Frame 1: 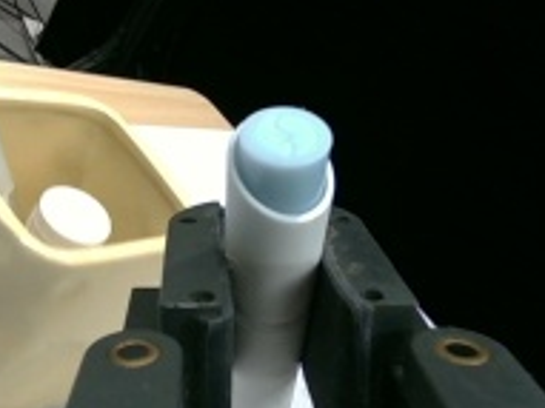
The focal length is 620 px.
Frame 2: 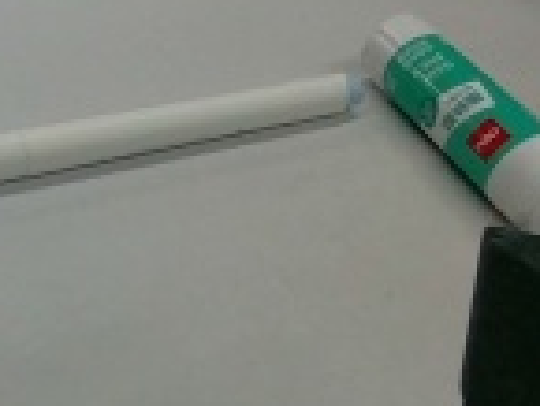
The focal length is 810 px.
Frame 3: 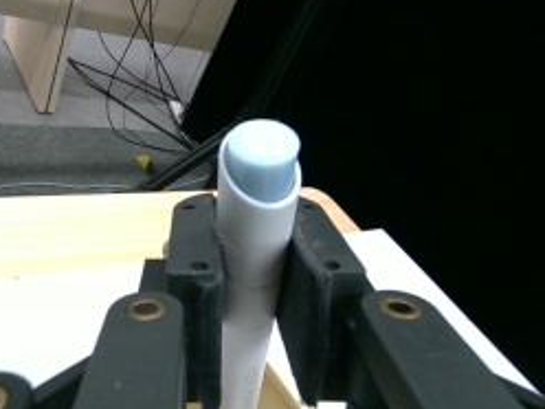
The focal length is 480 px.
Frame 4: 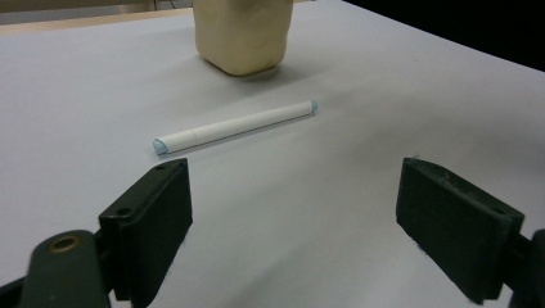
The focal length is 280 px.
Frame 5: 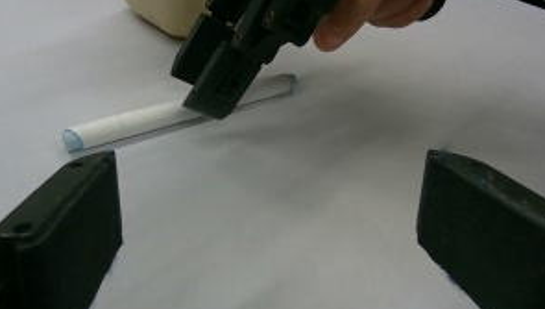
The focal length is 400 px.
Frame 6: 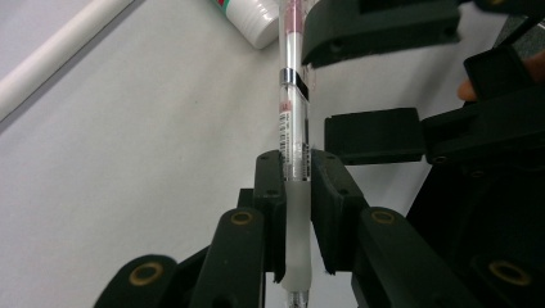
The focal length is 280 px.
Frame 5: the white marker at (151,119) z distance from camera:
210 mm.
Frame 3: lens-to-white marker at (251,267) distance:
92 mm.
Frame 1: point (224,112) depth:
1423 mm.
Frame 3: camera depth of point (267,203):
84 mm.
